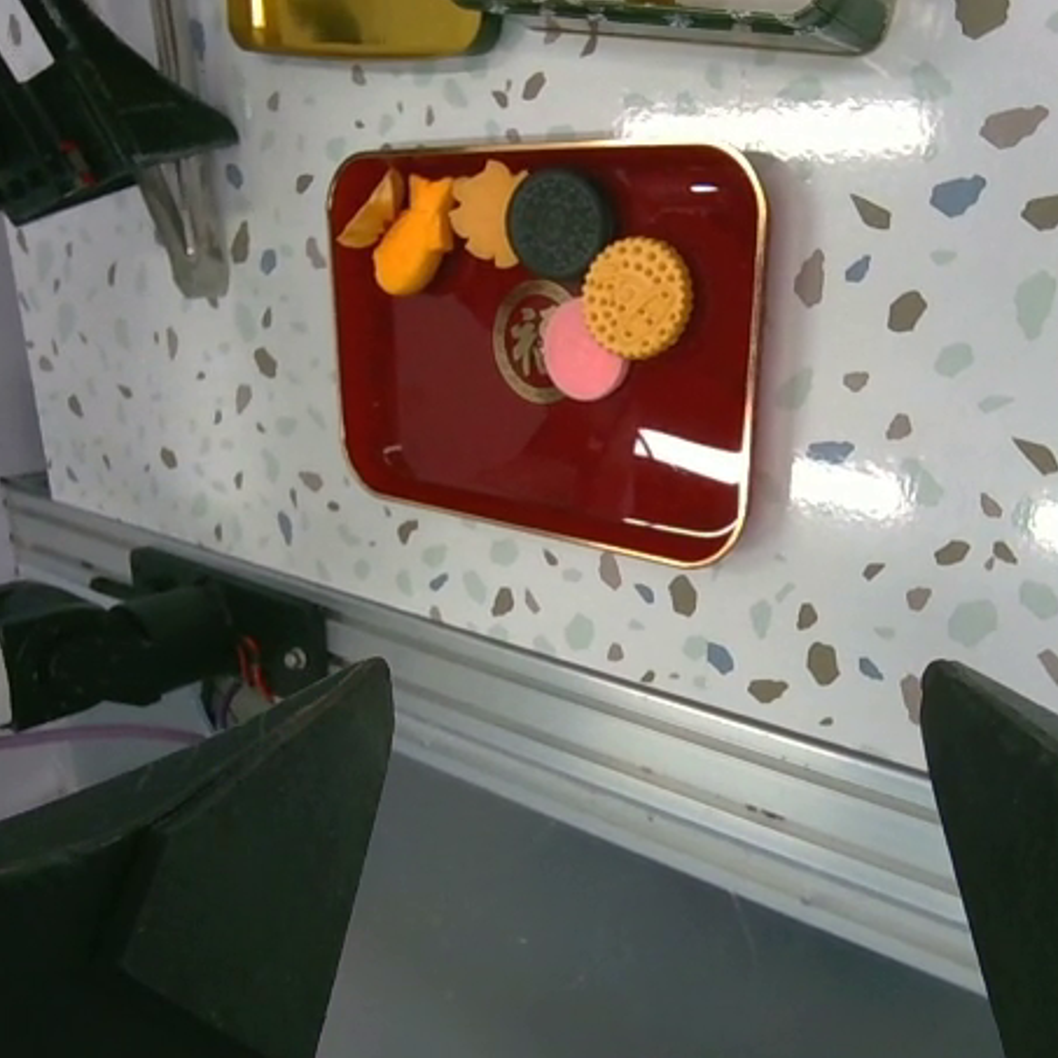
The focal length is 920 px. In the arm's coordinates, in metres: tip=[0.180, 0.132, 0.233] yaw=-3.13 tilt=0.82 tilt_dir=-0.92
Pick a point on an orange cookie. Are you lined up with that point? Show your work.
Orange cookie: pixel (636, 288)
Going straight down, the gripper lands at: (996, 493)
Offset right in the image ≈ -0.141 m
Offset up in the image ≈ 0.075 m
Image right, in the arm's axes = (cos(yaw), sin(yaw)) = (cos(-3.13), sin(-3.13)) = (-1.000, -0.012)
Image up, in the arm's axes = (-sin(yaw), cos(yaw)) = (0.012, -1.000)
Move = offset right × image right + offset up × image up = -0.141 × (-1.000, -0.012) + 0.075 × (0.012, -1.000) = (0.142, -0.073) m
Target = tip + move = (0.180, 0.132) + (0.142, -0.073) = (0.322, 0.059) m
Length of the move = √(0.142² + (-0.073)²) = 0.160 m
Lined up (within 0.02 m)? 0.160 ≥ 0.02, so no
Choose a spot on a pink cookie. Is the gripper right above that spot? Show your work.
Pink cookie: pixel (585, 370)
Going straight down, the gripper lands at: (996, 493)
Offset right in the image ≈ -0.175 m
Offset up in the image ≈ 0.041 m
Image right, in the arm's axes = (cos(yaw), sin(yaw)) = (cos(-3.13), sin(-3.13)) = (-1.000, -0.012)
Image up, in the arm's axes = (-sin(yaw), cos(yaw)) = (0.012, -1.000)
Move = offset right × image right + offset up × image up = -0.175 × (-1.000, -0.012) + 0.041 × (0.012, -1.000) = (0.175, -0.039) m
Target = tip + move = (0.180, 0.132) + (0.175, -0.039) = (0.355, 0.093) m
Length of the move = √(0.175² + (-0.039)²) = 0.179 m
Lined up (within 0.02 m)? 0.179 ≥ 0.02, so no
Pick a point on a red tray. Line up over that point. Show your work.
Red tray: pixel (461, 426)
Going straight down, the gripper lands at: (996, 493)
Offset right in the image ≈ -0.260 m
Offset up in the image ≈ 0.012 m
Image right, in the arm's axes = (cos(yaw), sin(yaw)) = (cos(-3.13), sin(-3.13)) = (-1.000, -0.012)
Image up, in the arm's axes = (-sin(yaw), cos(yaw)) = (0.012, -1.000)
Move = offset right × image right + offset up × image up = -0.260 × (-1.000, -0.012) + 0.012 × (0.012, -1.000) = (0.260, -0.009) m
Target = tip + move = (0.180, 0.132) + (0.260, -0.009) = (0.440, 0.123) m
Length of the move = √(0.260² + (-0.009)²) = 0.260 m
Lined up before moving (within 0.02 m)? 0.260 ≥ 0.02, so no
